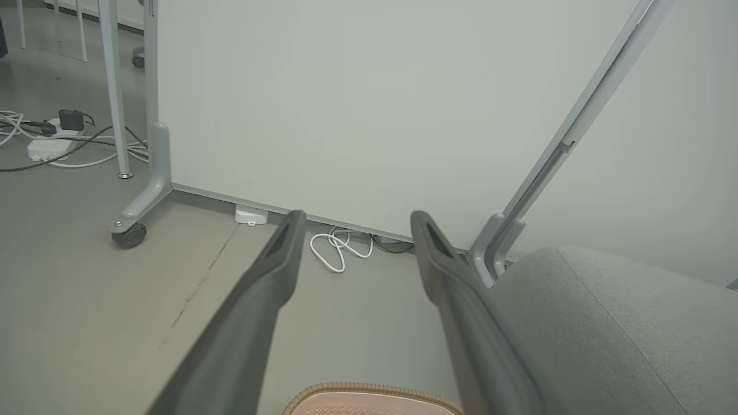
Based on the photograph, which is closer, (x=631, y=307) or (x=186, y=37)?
(x=631, y=307)

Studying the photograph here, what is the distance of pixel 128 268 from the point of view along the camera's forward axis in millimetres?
603

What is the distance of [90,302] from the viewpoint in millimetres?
519

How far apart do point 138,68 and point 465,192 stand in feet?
6.39

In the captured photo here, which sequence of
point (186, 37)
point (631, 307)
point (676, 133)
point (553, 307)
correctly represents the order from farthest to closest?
point (676, 133) → point (186, 37) → point (553, 307) → point (631, 307)

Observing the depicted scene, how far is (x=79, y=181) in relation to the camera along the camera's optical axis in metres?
0.76

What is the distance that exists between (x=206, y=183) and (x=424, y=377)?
736 mm

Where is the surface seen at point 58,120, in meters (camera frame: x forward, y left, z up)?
(0.926, 1.087, 0.272)

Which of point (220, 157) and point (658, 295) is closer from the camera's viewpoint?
point (658, 295)

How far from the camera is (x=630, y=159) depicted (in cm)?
76.6

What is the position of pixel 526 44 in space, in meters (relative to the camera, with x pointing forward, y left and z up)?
(0.615, -0.349, 0.342)

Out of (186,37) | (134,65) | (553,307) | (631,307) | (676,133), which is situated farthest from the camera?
(134,65)

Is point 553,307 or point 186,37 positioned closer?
point 553,307

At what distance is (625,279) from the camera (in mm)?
489

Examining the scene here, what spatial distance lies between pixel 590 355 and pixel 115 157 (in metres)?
1.33

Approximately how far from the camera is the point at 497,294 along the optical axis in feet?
2.07

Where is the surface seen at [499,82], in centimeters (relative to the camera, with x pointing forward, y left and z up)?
(65.6, -30.6, 27.3)

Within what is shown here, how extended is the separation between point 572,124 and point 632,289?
0.44 metres

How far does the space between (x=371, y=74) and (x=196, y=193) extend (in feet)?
1.90

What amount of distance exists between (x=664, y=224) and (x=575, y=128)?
1.803 ft

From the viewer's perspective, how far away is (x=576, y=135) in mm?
730

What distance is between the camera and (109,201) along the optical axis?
29.15 inches

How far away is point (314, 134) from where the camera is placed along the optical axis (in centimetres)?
70.8
